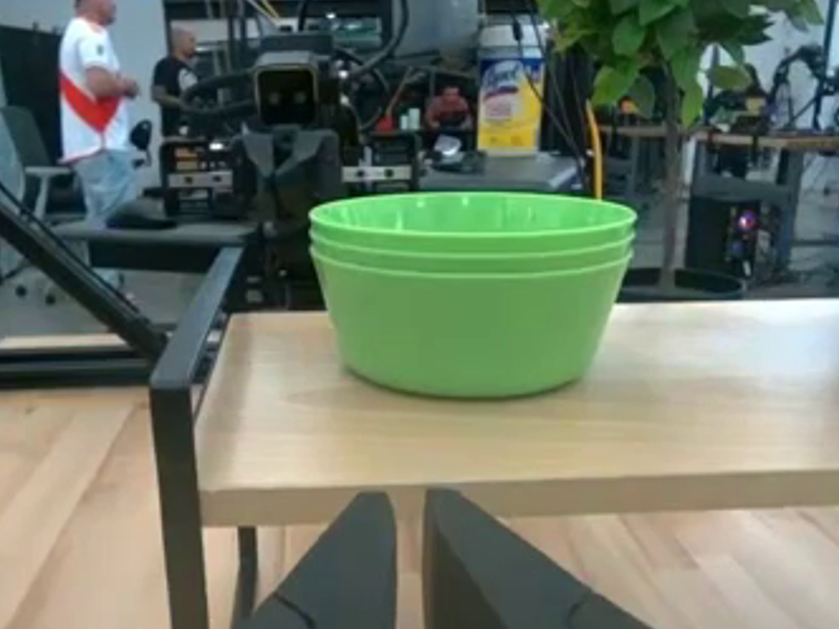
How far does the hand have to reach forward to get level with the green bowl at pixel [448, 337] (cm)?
16.3 cm
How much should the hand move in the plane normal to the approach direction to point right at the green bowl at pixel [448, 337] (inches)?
right 1.1 in and down 1.0 in
